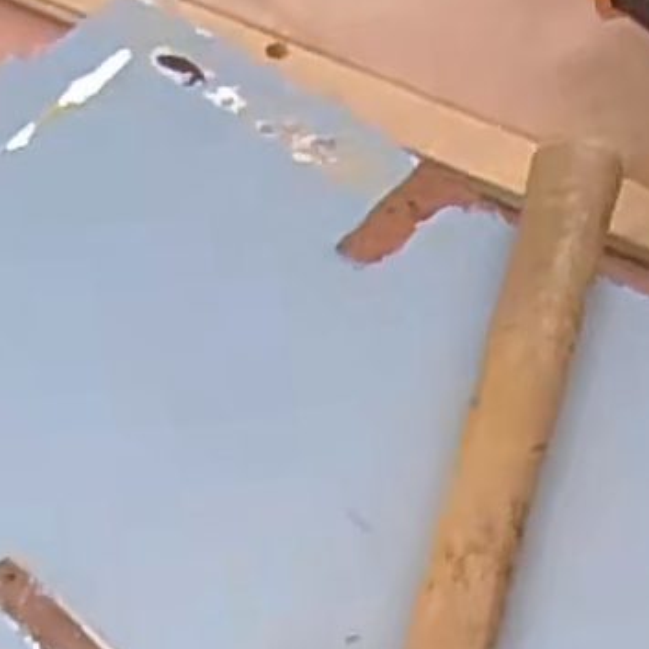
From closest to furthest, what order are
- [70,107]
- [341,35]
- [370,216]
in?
[370,216], [70,107], [341,35]

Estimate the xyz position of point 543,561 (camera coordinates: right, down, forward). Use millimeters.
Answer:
(85, 92, 482)

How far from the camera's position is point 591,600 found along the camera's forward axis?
47.2 centimetres

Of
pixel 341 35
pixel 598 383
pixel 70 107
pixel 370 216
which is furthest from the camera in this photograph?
pixel 341 35

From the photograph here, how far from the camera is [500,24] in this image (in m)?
0.711

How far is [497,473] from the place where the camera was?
1.529 feet

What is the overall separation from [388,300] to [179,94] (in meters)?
0.159

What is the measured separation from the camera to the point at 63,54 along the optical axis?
2.175 feet

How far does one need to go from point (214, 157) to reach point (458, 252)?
0.132m

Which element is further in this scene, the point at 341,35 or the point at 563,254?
the point at 341,35

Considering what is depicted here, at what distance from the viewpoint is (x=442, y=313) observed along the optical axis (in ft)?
1.893

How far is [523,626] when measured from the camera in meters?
0.472

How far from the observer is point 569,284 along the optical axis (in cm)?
51.2

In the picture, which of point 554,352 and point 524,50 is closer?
point 554,352

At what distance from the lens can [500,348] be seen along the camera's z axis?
1.628 ft

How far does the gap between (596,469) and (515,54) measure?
0.940ft

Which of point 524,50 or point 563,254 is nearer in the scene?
point 563,254

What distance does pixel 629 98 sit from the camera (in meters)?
0.671

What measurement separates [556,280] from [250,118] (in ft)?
0.621

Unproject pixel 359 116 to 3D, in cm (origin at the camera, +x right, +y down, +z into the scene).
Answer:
(1.8, -10.6, 65.0)

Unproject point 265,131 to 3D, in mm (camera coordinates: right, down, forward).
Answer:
(-28, -93, 619)

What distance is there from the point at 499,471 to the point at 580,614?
0.064 meters

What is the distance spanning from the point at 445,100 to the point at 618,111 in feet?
0.299
